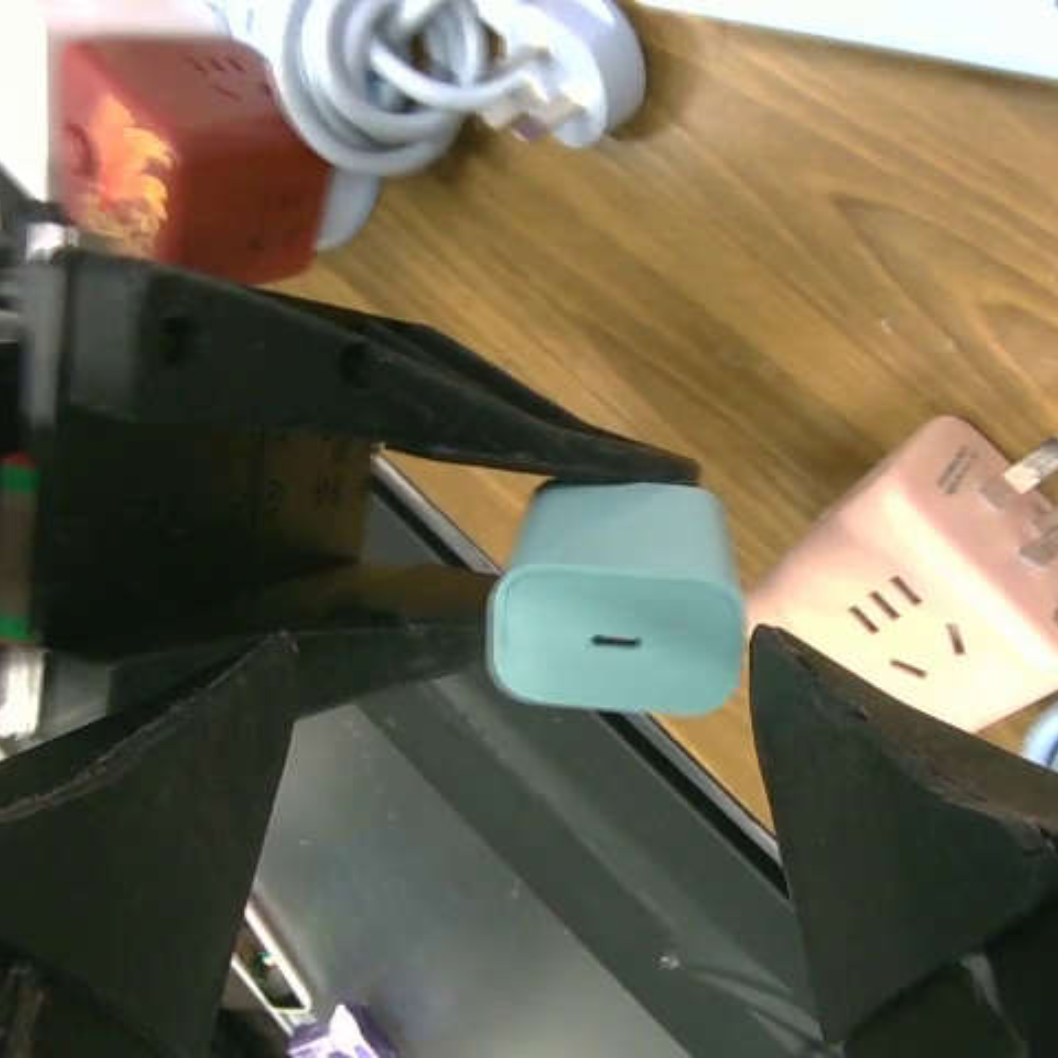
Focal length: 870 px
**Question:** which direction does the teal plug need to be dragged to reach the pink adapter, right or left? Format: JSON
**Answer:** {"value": "right"}

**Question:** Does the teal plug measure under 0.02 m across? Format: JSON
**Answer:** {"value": false}

